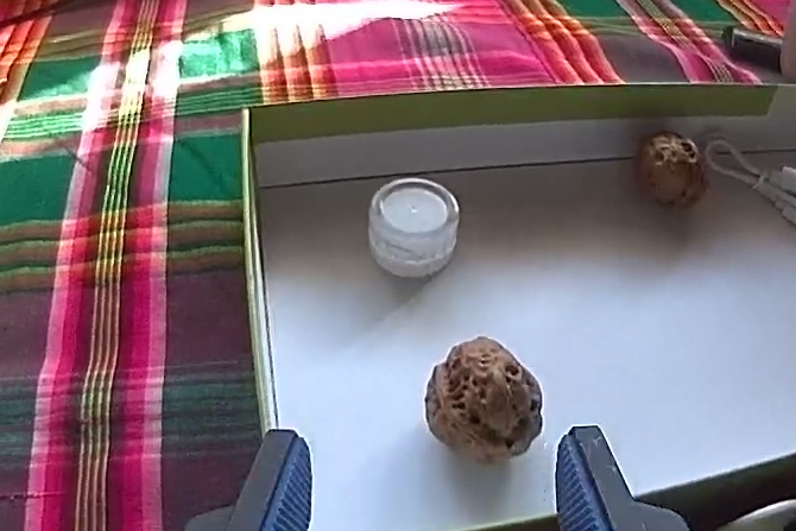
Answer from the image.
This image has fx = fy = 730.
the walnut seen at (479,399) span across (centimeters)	3.0
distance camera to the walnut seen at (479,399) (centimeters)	16.7
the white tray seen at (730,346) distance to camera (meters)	0.217
